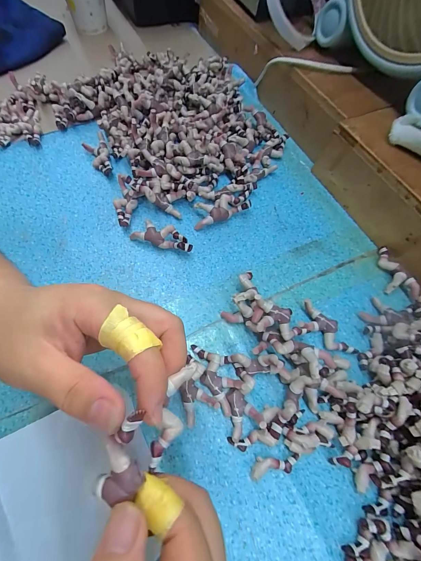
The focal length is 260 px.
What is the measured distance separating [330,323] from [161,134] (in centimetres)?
25.9

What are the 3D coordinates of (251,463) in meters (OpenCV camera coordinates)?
(0.030, 0.139, 0.189)

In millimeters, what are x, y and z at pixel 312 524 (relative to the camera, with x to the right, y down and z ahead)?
(70, 171, 177)

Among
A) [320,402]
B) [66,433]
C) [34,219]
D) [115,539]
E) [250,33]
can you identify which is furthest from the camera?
[250,33]

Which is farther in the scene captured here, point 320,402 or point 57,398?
point 320,402

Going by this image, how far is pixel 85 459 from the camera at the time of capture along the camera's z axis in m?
0.176

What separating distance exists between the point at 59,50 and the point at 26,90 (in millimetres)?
124

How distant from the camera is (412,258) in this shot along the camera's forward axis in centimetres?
26.5

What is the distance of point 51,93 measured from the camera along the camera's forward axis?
13.84 inches

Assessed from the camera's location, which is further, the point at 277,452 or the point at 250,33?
the point at 250,33

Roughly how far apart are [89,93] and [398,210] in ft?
1.267

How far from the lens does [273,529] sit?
174 mm

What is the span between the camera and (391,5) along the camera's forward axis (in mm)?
276

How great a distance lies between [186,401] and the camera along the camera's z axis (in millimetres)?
196

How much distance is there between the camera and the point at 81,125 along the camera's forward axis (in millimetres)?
344

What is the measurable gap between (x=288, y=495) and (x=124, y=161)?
367mm

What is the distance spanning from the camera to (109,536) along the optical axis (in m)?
0.091

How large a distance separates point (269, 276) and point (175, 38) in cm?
48.9

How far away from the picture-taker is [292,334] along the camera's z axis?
0.220 metres

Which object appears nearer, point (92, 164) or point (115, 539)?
point (115, 539)

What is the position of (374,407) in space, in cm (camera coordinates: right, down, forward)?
(11.8, 9.4, 19.3)

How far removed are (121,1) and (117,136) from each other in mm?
416

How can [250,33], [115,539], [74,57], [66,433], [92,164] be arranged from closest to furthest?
[115,539] → [66,433] → [92,164] → [250,33] → [74,57]
